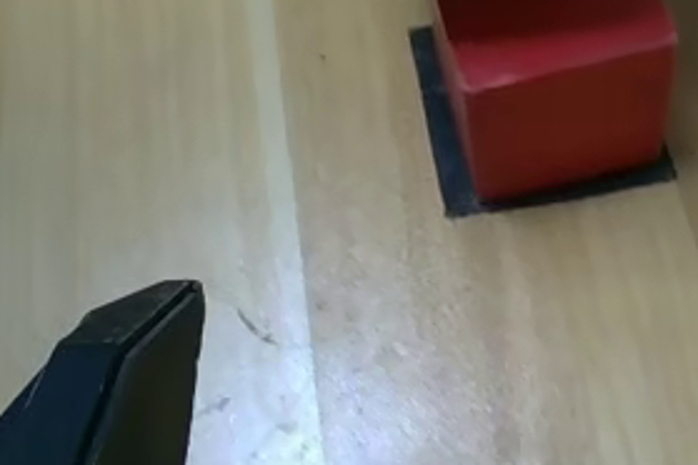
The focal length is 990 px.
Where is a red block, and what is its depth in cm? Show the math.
Position in the image: (556, 53)
Endpoints: (451, 95), (675, 31)
Span in the image = sqrt((675 - 451)^2 + (95 - 31)^2) = 233 px
Real span ≈ 4.2 cm
Distance = focal length * real span / span in the image = 990 * 4.2 / 233 = 17.8 cm
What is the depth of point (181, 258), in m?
0.21
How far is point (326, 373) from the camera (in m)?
0.20
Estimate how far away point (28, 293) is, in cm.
21.2
